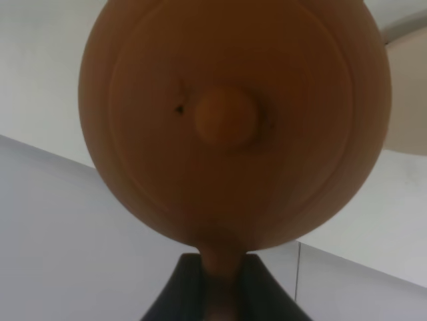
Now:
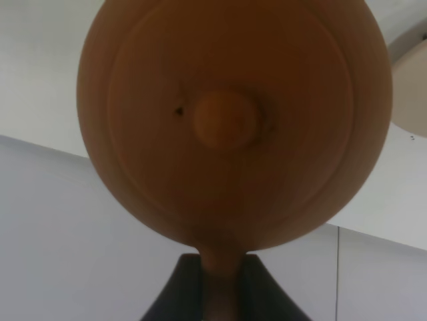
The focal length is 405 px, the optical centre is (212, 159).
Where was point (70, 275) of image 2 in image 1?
[13, 273]
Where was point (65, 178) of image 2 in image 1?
[17, 170]
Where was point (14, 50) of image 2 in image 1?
out of view
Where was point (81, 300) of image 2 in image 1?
[22, 300]
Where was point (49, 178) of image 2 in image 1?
[0, 168]
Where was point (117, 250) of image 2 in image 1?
[66, 249]
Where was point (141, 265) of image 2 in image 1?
[90, 267]
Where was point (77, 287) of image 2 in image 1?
[19, 285]
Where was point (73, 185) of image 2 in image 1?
[25, 177]
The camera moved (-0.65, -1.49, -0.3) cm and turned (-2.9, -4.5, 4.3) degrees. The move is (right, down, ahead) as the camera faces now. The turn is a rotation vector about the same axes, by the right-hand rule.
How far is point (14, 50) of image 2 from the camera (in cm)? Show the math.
Same point in image 1: out of view, so can't triangulate
Depth by eye ≈ 27.4 cm
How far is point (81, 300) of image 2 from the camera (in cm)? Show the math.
Same point in image 1: (22, 300)
Lens distortion: small
Corrected for the turn = (22, 300) rotated by (2.9, 4.5, -4.3) degrees = (72, 285)
Parallax in y = 285 - 300 = -15 px
Pixels from centre = 285 - 159 = 126 px
Depth = (focal length * move down - pixels from centre * move ahead) / parallax = (405 * (-1.49) - 126 * (-0.3)) / (-15) = (-603.45 - (-37.8)) / (-15) = -565.65 / (-15) = 37.7 cm
